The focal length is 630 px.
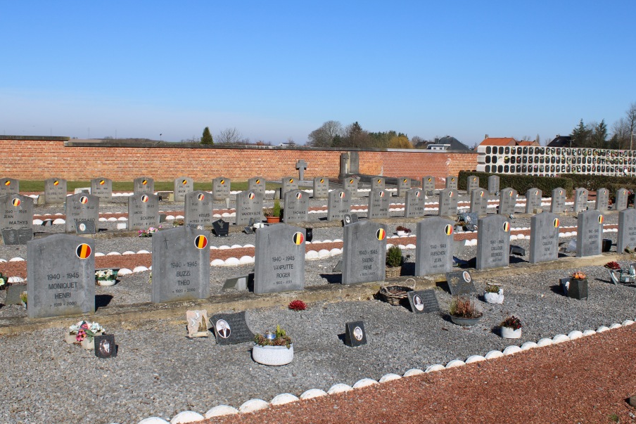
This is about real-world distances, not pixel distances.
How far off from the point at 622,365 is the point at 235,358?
169 inches

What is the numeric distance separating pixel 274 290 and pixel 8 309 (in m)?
3.60

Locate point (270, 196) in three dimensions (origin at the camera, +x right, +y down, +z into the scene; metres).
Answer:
(-1.83, -0.60, 24.30)

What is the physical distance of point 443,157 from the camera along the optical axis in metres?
37.6

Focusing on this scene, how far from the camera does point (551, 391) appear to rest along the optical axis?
20.6ft

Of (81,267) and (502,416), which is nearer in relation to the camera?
(502,416)

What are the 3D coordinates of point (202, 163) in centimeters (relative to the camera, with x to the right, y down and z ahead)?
(-598, -251, 3252)

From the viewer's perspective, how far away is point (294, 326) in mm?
8164

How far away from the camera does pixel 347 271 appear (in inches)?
382

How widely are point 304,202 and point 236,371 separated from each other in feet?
35.0

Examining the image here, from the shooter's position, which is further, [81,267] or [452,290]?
[452,290]

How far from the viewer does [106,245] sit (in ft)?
44.6

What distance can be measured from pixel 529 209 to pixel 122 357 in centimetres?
1670

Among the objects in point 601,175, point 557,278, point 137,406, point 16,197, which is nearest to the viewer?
point 137,406

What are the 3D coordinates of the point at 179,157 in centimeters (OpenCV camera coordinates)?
(-702, -275, 3198)

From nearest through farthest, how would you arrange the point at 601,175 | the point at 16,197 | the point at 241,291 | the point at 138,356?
the point at 138,356 < the point at 241,291 < the point at 16,197 < the point at 601,175

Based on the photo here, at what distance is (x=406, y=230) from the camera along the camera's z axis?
16344mm

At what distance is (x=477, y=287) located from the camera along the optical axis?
413 inches

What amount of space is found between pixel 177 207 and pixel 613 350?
609 inches

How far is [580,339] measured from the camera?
8.00 metres

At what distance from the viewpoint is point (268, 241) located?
9019 millimetres

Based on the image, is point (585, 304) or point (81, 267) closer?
point (81, 267)

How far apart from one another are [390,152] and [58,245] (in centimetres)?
3061
